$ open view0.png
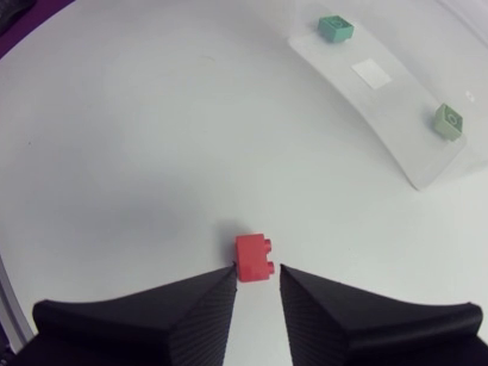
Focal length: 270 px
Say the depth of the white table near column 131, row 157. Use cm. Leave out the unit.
22.4
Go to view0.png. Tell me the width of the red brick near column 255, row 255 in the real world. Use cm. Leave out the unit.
2.3
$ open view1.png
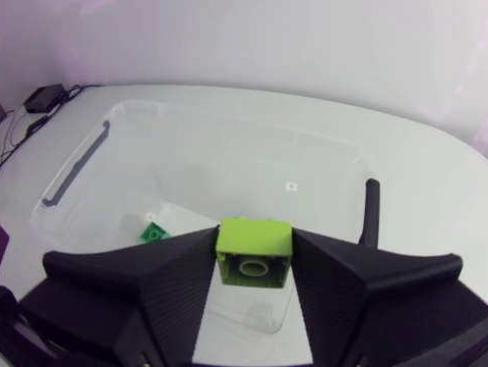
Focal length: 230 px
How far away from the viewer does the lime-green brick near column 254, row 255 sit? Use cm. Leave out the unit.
11.4
